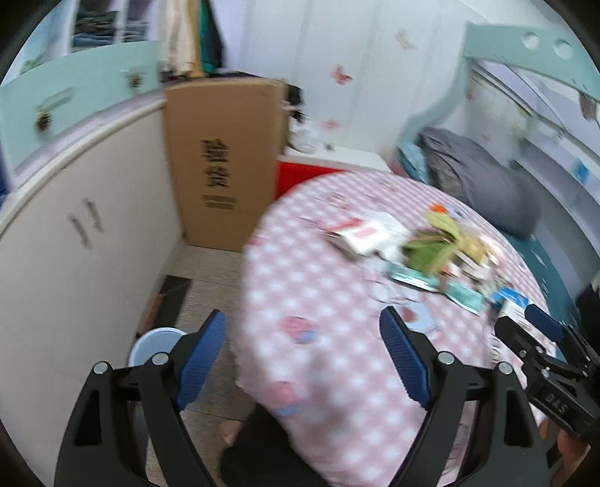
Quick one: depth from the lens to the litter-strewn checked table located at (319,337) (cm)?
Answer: 19.4cm
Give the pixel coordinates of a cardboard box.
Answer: (225,165)
